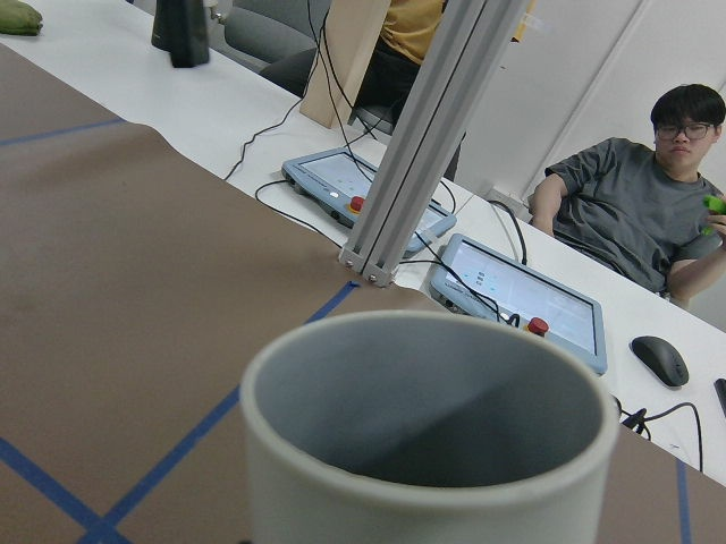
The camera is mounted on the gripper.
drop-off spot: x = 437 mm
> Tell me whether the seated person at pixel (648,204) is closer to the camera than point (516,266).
no
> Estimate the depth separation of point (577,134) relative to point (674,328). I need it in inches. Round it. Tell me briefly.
Estimated 46 in.
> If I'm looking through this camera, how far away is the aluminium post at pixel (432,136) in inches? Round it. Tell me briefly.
Somewhere near 20 in.
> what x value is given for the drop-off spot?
the drop-off spot's x value is 437 mm.
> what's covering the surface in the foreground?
it's covered in a brown sheet with strips of blue tape on it.
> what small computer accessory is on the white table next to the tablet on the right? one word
mouse
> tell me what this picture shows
a pale round container sits close to the camera on a brown work surface, with a metal post, two blue-framed control tablets and a person in glasses behind it.
